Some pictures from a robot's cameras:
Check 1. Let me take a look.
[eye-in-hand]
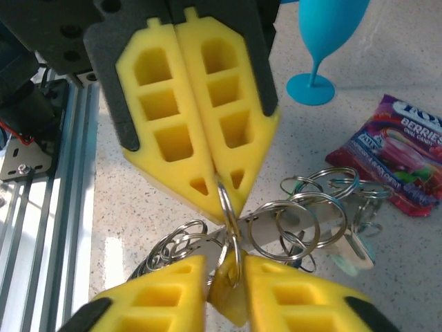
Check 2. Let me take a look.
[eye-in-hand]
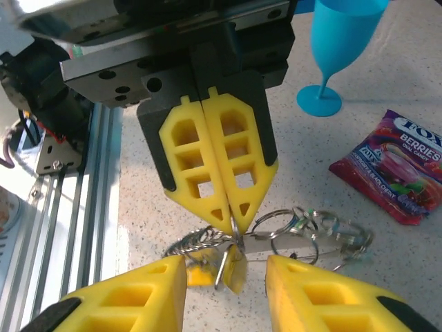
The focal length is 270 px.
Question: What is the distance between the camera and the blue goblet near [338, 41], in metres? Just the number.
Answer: 0.331

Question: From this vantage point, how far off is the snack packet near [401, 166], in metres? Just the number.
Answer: 0.351

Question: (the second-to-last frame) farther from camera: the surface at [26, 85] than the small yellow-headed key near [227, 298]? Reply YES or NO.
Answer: YES

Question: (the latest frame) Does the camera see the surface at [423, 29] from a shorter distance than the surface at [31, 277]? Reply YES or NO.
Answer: NO

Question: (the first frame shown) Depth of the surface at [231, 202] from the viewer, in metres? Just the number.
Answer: 0.086

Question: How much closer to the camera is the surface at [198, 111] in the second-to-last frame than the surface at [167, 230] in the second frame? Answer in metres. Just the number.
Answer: 0.264

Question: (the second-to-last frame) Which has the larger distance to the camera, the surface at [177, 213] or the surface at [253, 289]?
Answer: surface at [177, 213]

